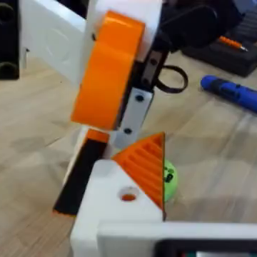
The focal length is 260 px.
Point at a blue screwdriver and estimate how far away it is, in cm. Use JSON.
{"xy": [244, 96], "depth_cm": 59.5}
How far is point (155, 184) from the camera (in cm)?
12.2
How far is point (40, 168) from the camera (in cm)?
36.0
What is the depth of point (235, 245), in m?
0.084
